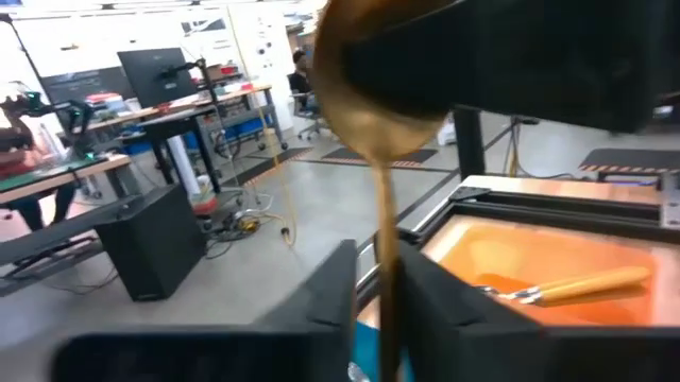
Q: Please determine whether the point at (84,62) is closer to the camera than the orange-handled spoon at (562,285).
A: No
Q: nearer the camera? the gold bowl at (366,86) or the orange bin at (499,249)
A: The gold bowl
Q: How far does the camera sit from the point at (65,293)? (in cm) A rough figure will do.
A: 237 cm
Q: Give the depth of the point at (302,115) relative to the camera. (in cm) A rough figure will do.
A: 554 cm
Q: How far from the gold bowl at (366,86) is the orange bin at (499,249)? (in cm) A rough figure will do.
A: 40 cm
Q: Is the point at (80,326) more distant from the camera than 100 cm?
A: Yes
